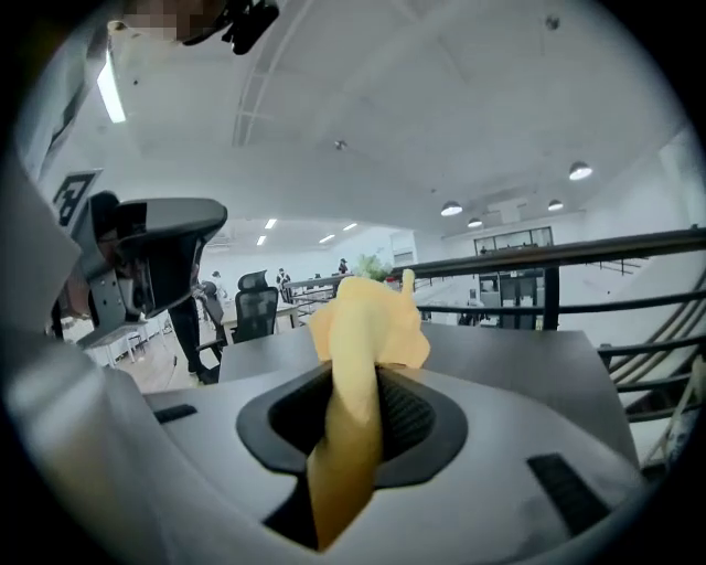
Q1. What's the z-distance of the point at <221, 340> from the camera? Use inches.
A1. 45.9in.

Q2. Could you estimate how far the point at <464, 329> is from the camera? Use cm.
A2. 55.6cm.

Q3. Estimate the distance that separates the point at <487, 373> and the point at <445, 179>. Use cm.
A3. 515.8cm.

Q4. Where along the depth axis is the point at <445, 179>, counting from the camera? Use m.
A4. 3.882m.

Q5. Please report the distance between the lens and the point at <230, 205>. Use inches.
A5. 85.8in.

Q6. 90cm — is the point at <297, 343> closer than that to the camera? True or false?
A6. True.

